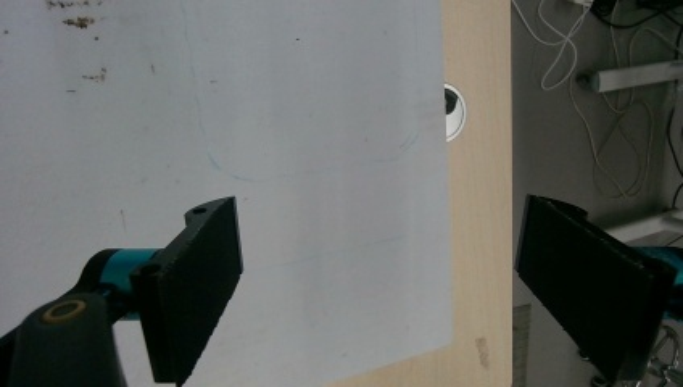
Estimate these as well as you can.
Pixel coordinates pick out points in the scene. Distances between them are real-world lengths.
**Length of the straight line joining the spot at pixel column 366, row 331 and the spot at pixel column 91, row 207?**
Roughly 243 mm.

**Distance from camera: which is greater, the spot at pixel column 279, row 191 or the spot at pixel column 646, row 199?**
The spot at pixel column 646, row 199.

**How far off is the spot at pixel column 559, row 41 from the spot at pixel column 279, row 191?**
Roughly 1212 mm.

**How far away from the viewer does the spot at pixel column 366, row 331 sit?**
Roughly 323 mm.

